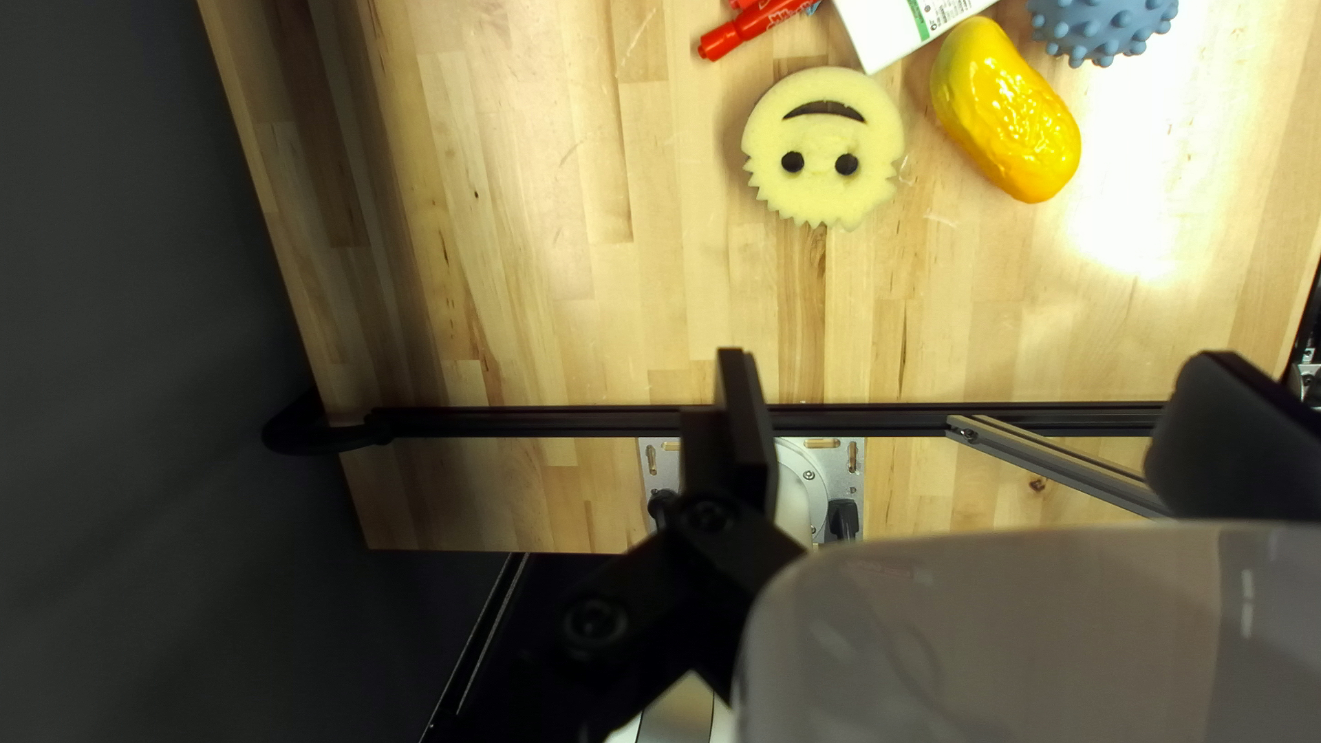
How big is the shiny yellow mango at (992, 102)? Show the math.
True size ~ 11.3 cm
Endpoints: (943, 44), (1063, 185)
Size in pixels = sqrt((1063 - 943)**2 + (185 - 44)**2) = 185 px
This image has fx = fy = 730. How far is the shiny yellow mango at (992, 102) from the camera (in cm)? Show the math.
Distance = focal length * true size / size in pixels = 730 * 11.3 / 185 = 44.6 cm
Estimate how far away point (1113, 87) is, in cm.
46.3
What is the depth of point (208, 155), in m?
0.557
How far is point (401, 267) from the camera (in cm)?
58.6
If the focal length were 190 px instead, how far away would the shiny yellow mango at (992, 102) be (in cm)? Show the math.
Distance = focal length * true size / size in pixels = 190 * 11.3 / 185 = 11.6 cm
